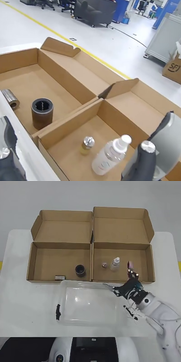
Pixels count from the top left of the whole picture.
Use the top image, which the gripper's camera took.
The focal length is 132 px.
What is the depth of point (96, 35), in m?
2.74
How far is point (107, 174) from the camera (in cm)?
30.0
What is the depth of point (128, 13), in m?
4.04
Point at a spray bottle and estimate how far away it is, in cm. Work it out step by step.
Location: (111, 154)
Edge pixels: (104, 146), (119, 162)
Apparent size = sqrt((119 - 104)^2 + (162 - 146)^2) = 22 px
True size ≈ 3.9 cm
Depth = focal length * true size / apparent size = 132 * 3.9 / 22 = 23.4 cm
